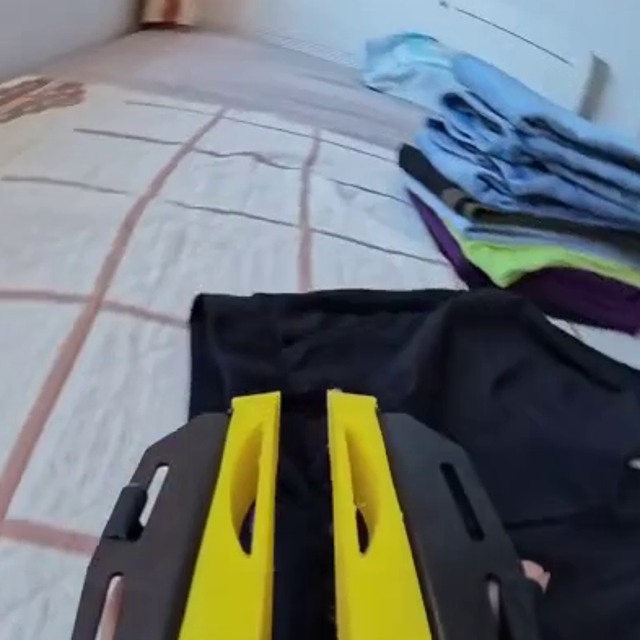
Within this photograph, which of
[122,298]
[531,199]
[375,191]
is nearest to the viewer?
[122,298]

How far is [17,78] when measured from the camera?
90.6cm

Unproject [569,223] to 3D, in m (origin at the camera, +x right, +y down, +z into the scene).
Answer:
(0.346, -0.144, 0.592)

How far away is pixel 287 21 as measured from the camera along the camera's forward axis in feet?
6.55

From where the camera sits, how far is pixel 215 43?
1.70 metres

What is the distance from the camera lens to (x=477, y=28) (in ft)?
6.89

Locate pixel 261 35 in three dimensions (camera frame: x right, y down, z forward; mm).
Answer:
(-254, -1391, 2015)

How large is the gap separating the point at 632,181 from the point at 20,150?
87.6 cm

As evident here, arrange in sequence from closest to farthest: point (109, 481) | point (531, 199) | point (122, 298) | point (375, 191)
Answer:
1. point (109, 481)
2. point (122, 298)
3. point (531, 199)
4. point (375, 191)

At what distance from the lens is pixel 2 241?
42.5 centimetres

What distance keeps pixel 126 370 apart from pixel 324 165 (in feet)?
2.00

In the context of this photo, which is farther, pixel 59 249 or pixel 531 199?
pixel 531 199

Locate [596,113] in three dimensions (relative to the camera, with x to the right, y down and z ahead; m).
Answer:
(1.639, -1.287, 2.362)

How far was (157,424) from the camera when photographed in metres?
0.31

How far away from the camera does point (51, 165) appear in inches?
22.88

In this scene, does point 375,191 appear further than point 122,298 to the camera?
Yes

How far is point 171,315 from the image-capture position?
41.2 centimetres

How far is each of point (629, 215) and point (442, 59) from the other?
1692 millimetres

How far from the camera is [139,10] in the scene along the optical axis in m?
1.67

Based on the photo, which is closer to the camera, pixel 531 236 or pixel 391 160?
pixel 531 236

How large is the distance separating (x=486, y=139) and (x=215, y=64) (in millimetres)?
1133

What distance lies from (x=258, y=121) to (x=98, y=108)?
330 millimetres

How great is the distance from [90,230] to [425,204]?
50.3 centimetres
